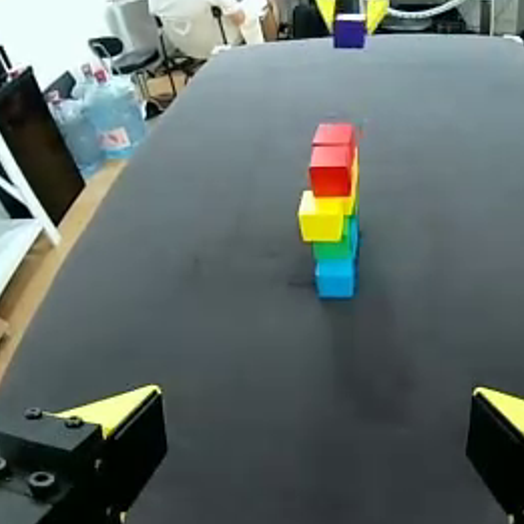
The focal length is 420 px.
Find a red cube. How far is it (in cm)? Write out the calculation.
Location: (332, 159)
Opposite edges: (332, 145), (332, 195)
Size in the image = 195 − 145 = 50 px
Physical size ≈ 4.0 cm
Distance = focal length × physical size / size in the image = 420 × 4.0 / 50 = 33.6 cm
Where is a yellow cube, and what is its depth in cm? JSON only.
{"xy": [320, 219], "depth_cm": 32.8}
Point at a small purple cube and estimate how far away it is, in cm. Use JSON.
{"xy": [350, 25], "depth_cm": 37.1}
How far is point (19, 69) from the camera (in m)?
1.463
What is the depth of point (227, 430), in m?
0.297
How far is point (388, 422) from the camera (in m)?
0.288
